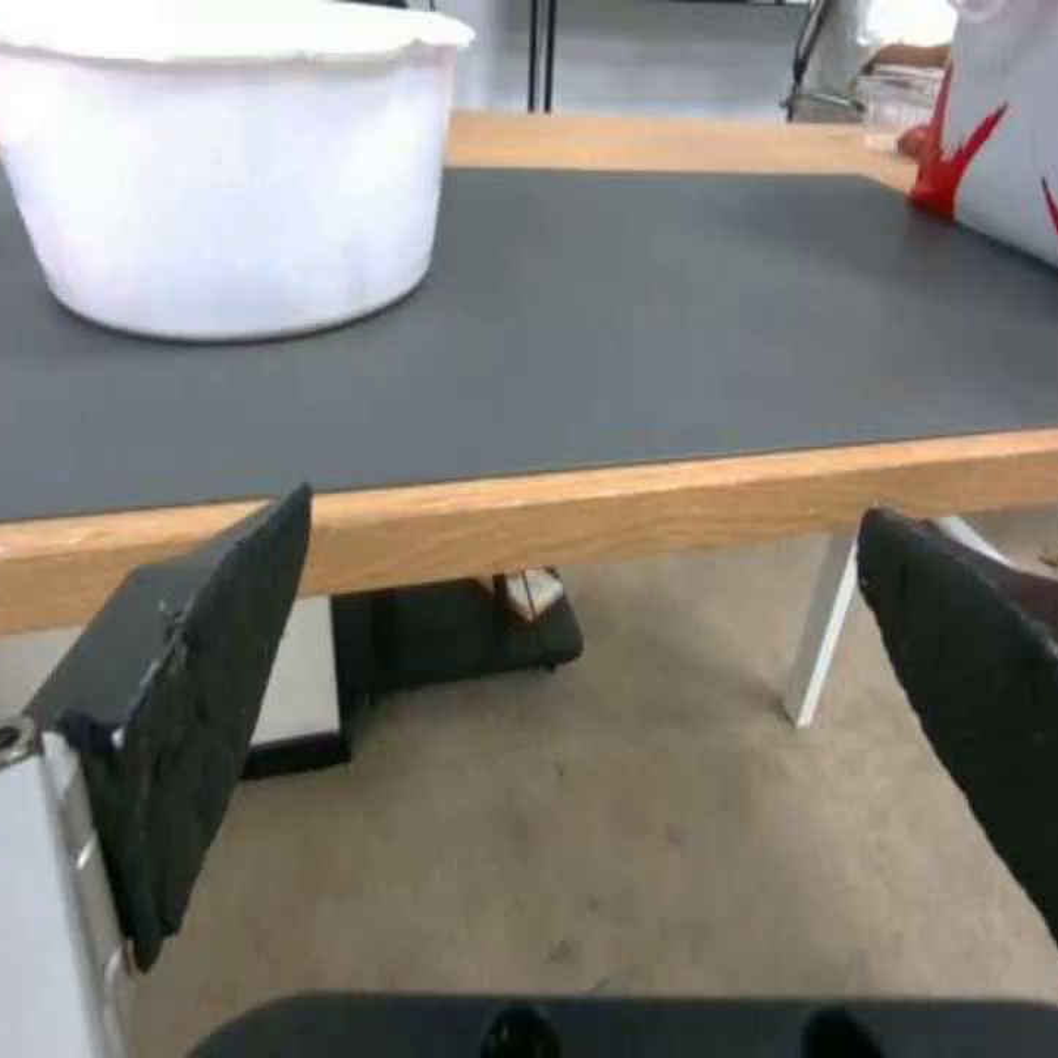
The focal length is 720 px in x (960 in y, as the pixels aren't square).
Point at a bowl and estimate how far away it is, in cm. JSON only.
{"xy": [221, 178], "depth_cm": 27.2}
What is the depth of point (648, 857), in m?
1.066
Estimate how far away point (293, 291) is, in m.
0.306
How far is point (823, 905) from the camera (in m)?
1.017
